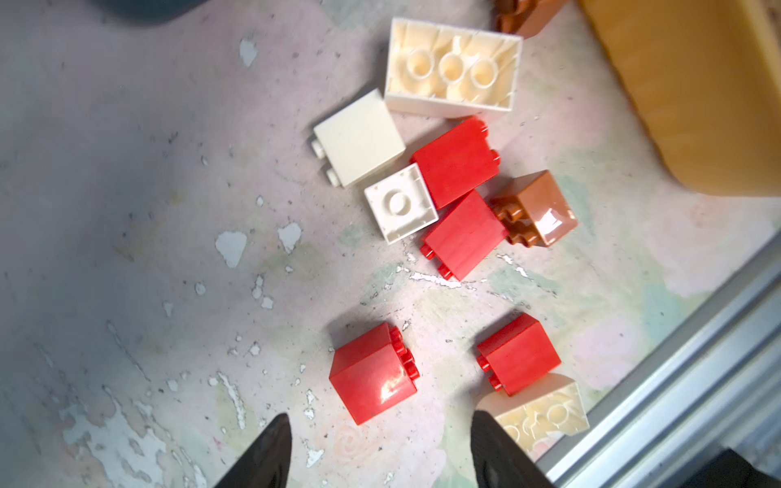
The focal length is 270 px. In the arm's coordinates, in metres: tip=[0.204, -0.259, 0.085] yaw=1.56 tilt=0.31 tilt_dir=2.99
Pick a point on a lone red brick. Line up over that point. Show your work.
Lone red brick: at (371, 374)
Where the gripper would land: (374, 352)
Offset right in the picture ≈ -0.001 m
Offset up in the picture ≈ -0.012 m
Picture right, in the arm's axes = (cos(yaw), sin(yaw)) = (cos(1.56), sin(1.56)) = (0.011, 1.000)
Picture up, in the arm's axes = (-sin(yaw), cos(yaw)) = (-1.000, 0.011)
Move = offset right × picture right + offset up × picture up = -0.001 × (0.011, 1.000) + (-0.012) × (-1.000, 0.011) = (0.012, -0.001) m
Target = tip + move = (0.204, -0.259) + (0.012, -0.001) = (0.216, -0.260) m
Length of the move = √(0.012² + (-0.001)²) = 0.012 m
Lined up already (within 0.02 m)? 0.012 < 0.02, so yes
